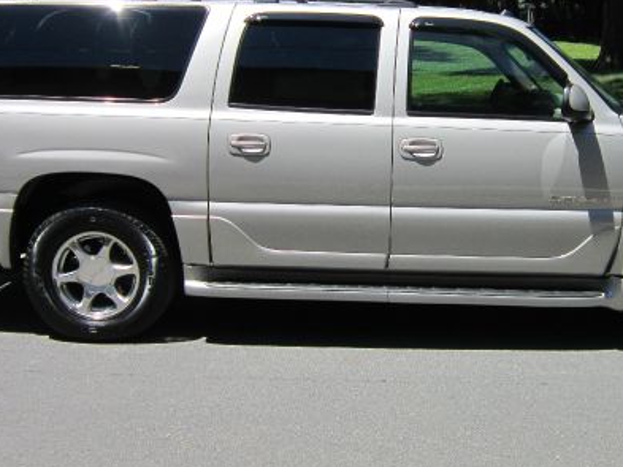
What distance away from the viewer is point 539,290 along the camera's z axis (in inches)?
213

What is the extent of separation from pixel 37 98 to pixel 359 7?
1904 mm

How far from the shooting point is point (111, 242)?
18.5 ft

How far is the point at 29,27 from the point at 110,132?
2.77 ft

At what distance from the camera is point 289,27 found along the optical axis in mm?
5504

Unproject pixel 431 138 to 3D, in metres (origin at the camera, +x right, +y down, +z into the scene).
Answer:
(0.66, -0.52, 5.25)

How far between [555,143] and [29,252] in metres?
3.03

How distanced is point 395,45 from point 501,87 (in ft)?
2.18

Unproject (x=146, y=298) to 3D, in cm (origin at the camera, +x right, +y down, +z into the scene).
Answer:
(-93, 37, 558)

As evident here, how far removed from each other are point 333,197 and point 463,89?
102 cm

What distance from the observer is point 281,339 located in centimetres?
582

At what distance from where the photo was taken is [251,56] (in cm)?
547

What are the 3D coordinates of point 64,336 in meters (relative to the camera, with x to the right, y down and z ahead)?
(-1.43, 0.60, 5.75)

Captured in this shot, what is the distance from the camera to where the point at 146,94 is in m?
5.51

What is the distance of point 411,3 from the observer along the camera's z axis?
5.58 m

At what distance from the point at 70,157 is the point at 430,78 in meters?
2.07

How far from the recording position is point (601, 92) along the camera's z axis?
545 cm

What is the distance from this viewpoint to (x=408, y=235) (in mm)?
5325
